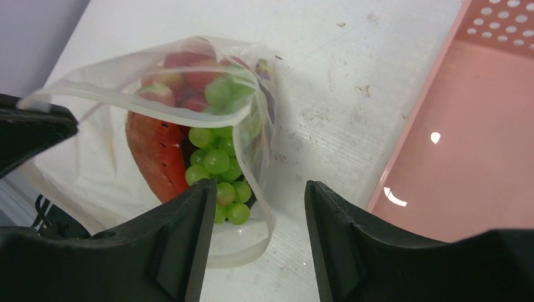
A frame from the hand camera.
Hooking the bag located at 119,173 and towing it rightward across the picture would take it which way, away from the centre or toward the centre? Toward the centre
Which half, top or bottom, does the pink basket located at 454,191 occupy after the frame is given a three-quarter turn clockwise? Top
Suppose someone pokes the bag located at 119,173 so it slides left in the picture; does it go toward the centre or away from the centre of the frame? Away from the centre
